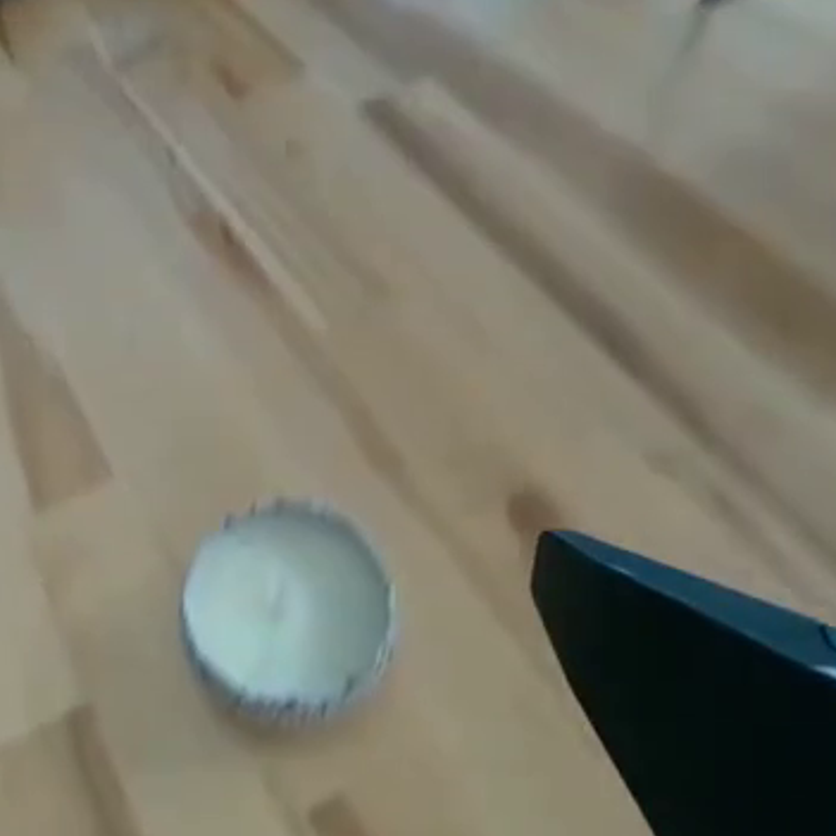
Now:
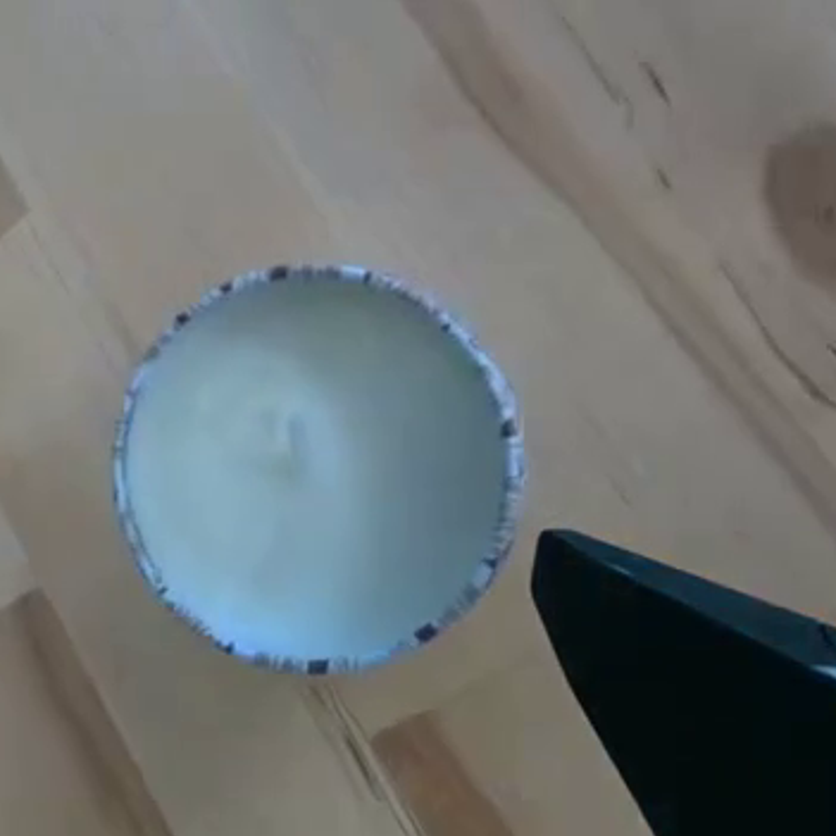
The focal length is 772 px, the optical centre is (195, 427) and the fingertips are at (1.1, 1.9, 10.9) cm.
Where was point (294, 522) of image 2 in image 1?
[277, 641]
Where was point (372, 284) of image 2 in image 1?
[327, 515]
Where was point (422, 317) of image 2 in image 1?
[351, 535]
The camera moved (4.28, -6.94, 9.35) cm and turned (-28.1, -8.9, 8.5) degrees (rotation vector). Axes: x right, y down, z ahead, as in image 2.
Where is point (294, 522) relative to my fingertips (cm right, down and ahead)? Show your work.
Same point in image 1: (277, 641)
Lens distortion: small
Without the rotation = (277, 641) rotated by (28.1, 8.9, -8.5) degrees = (405, 231)
Shift in y = 231 - 522 = -291 px
Pixels from centre = 231 - 427 = -196 px
Depth = (focal length × move down - pixels from centre × move ahead) / shift = (772 × (-6.94) - (-196) × 9.35) / (-291) = (-5357.68 - (-1832.6)) / (-291) = -3525.08 / (-291) = 12.1 cm
Right of the camera = (x - centre x) × depth / focal length = (294 - 195) × 12.1 / 772 = 1.6 cm
Down from the camera = (y - centre y) × depth / focal length = (522 - 427) × 12.1 / 772 = 1.5 cm
Offset = (right, down, depth) - fingertips = (1.6, 1.5, 12.1) - (1.1, 1.9, 10.9) = (0.5, -0.4, 1.2) cm
Between the fingers? maybe
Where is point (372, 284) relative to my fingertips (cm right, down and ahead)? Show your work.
Same point in image 1: (327, 515)
Lens distortion: small
Without the rotation = (327, 515) rotated by (28.1, 8.9, -8.5) degrees = (455, 83)
Shift in y = 83 - 284 = -201 px
Pixels from centre = 83 - 427 = -344 px
Depth = (focal length × move down - pixels from centre × move ahead) / shift = (772 × (-6.94) - (-344) × 9.35) / (-201) = (-5357.68 - (-3216.4)) / (-201) = -2141.28 / (-201) = 10.7 cm
Right of the camera = (x - centre x) × depth / focal length = (372 - 195) × 10.7 / 772 = 2.5 cm
Down from the camera = (y - centre y) × depth / focal length = (284 - 427) × 10.7 / 772 = -2.0 cm
Offset = (right, down, depth) - fingertips = (2.5, -2.0, 10.7) - (1.1, 1.9, 10.9) = (1.4, -3.9, -0.2) cm
Between the fingers? no
